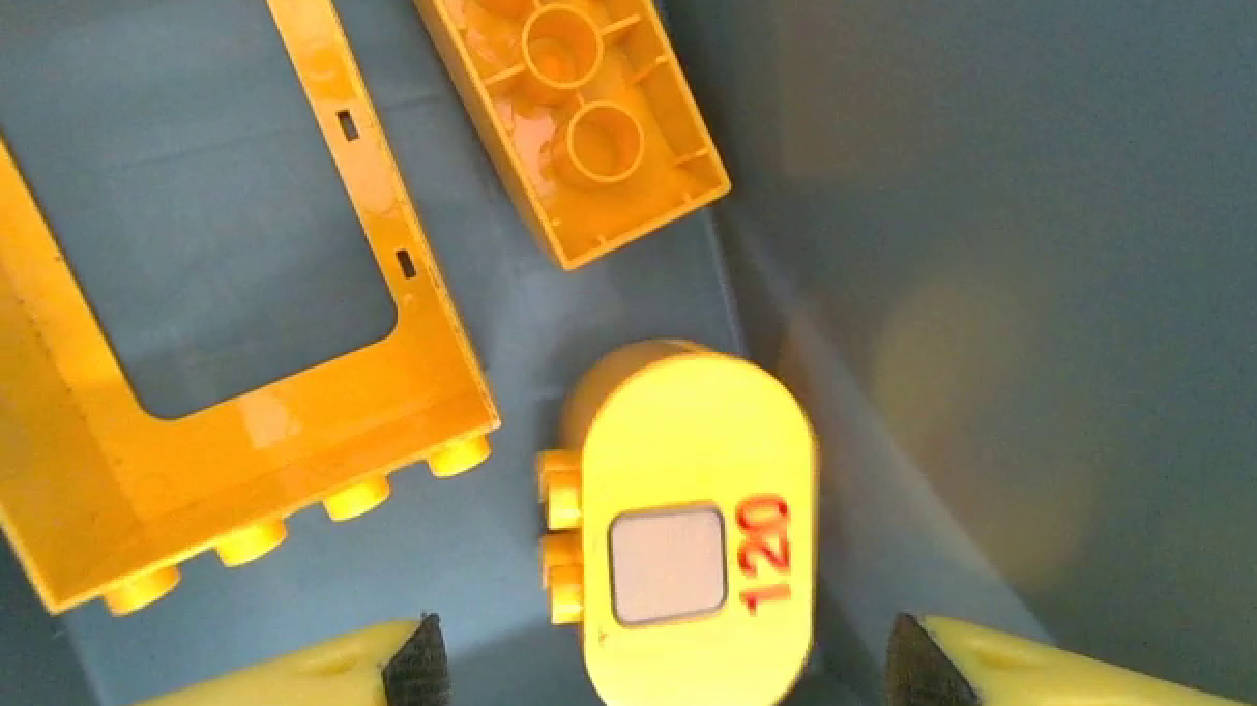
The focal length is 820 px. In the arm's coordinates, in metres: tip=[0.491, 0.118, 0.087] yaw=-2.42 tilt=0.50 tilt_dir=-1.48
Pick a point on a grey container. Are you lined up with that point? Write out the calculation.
Grey container: at (995, 166)
Going straight down, the gripper lands at: (594, 565)
Error right in the picture: about 0.031 m
Error up in the picture: about 0.054 m
Picture right, in the arm's axes = (cos(yaw), sin(yaw)) = (cos(-2.42), sin(-2.42)) = (-0.751, -0.661)
Picture up, in the arm's axes = (-sin(yaw), cos(yaw)) = (0.661, -0.751)
Move = error right * picture right + error up * picture up = 0.031 * (-0.751, -0.661) + 0.054 * (0.661, -0.751) = (0.012, -0.061) m
Target = tip + move = (0.491, 0.118) + (0.012, -0.061) = (0.503, 0.057) m
Distance to move = sqrt(0.012^2 + (-0.061)^2) = 0.062 m
Lined up (within 0.02 m)? 0.062 >= 0.02, so no
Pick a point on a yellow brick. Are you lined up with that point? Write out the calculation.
Yellow brick: at (549, 50)
Going straight down, the gripper lands at: (594, 565)
Error right in the picture: about -0.003 m
Error up in the picture: about 0.083 m
Picture right, in the arm's axes = (cos(yaw), sin(yaw)) = (cos(-2.42), sin(-2.42)) = (-0.751, -0.661)
Picture up, in the arm's axes = (-sin(yaw), cos(yaw)) = (0.661, -0.751)
Move = error right * picture right + error up * picture up = -0.003 * (-0.751, -0.661) + 0.083 * (0.661, -0.751) = (0.057, -0.060) m
Target = tip + move = (0.491, 0.118) + (0.057, -0.060) = (0.548, 0.058) m
Distance to move = sqrt(0.057^2 + (-0.060)^2) = 0.083 m
Lined up (within 0.02 m)? 0.083 >= 0.02, so no
